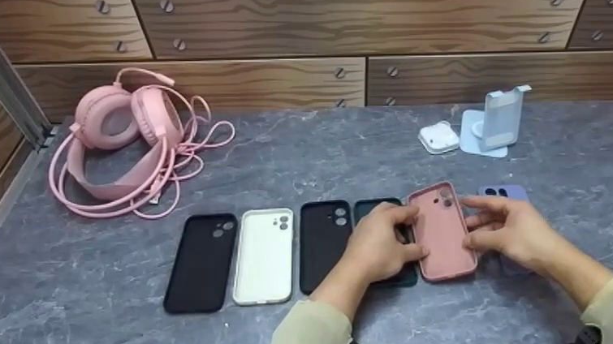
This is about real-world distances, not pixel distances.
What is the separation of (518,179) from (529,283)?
0.191 m

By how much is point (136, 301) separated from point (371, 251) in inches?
12.25

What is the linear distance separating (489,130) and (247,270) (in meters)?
0.441

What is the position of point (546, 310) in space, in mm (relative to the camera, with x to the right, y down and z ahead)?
(306, 177, 525)

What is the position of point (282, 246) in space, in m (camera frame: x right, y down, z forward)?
(-0.033, 0.104, 0.623)

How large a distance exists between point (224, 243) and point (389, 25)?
1.411 ft

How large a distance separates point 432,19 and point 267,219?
1.365 feet

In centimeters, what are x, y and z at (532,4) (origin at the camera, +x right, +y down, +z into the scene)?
(36.3, -27.1, 67.9)

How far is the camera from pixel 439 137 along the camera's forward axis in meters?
0.734

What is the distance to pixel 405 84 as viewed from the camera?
79.3 cm

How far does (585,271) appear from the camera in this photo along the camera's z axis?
0.437 m

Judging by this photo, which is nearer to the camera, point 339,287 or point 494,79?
point 339,287

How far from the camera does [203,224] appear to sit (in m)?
0.663

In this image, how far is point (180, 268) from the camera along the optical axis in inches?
24.14

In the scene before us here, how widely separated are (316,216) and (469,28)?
15.87 inches

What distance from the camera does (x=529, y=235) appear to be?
0.489 meters

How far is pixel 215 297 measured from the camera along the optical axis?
1.908 feet

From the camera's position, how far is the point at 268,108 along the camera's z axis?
2.806 feet

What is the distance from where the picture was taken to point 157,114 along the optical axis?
71.7 centimetres

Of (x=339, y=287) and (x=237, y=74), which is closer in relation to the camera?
(x=339, y=287)
